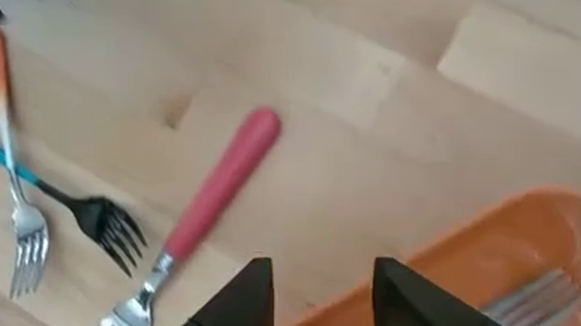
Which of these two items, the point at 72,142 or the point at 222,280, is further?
the point at 72,142

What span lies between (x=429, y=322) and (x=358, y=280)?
18.8 centimetres

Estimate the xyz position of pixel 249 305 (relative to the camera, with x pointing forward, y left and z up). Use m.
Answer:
(0.076, 0.007, -0.023)

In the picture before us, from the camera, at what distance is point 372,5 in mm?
274

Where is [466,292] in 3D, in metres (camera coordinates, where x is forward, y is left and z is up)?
(0.234, -0.086, -0.063)

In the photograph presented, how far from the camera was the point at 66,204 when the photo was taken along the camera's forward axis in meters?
0.293

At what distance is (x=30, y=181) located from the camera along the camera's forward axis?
30.0cm

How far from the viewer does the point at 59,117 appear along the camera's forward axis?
30.3cm

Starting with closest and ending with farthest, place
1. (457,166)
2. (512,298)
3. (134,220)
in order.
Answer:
(512,298), (457,166), (134,220)

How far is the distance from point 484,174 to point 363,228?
68mm

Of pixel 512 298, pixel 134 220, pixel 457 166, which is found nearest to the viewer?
pixel 512 298

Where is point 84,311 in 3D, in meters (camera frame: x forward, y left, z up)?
(0.285, 0.125, -0.090)

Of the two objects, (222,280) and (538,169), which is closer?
(538,169)

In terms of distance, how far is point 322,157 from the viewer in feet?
0.884

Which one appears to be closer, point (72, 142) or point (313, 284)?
point (313, 284)

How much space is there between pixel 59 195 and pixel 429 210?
0.219 m

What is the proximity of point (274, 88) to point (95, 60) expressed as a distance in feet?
0.381

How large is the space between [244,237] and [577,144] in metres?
0.180

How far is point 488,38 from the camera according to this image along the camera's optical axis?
260mm

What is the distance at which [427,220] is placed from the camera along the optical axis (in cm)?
25.5

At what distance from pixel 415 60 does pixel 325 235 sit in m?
0.106

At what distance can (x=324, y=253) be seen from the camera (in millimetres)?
263

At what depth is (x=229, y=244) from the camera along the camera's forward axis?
274 mm
